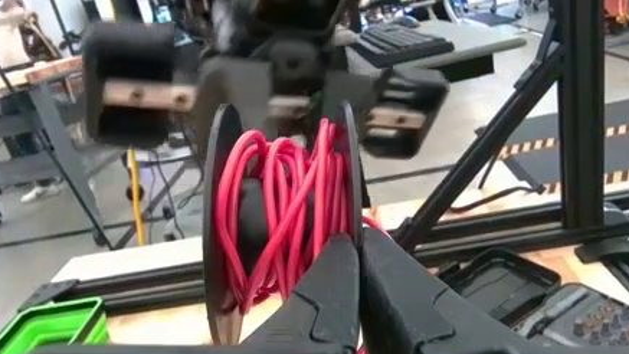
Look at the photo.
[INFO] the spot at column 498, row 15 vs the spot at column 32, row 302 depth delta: 3.847 meters
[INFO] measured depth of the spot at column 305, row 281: 0.077 meters
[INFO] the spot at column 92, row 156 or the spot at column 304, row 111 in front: the spot at column 304, row 111
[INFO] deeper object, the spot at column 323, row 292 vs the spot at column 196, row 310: the spot at column 196, row 310
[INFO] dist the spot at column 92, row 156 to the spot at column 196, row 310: 2.575 meters
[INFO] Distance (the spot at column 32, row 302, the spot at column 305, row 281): 0.710 meters
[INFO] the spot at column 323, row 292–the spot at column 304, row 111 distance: 0.181 meters
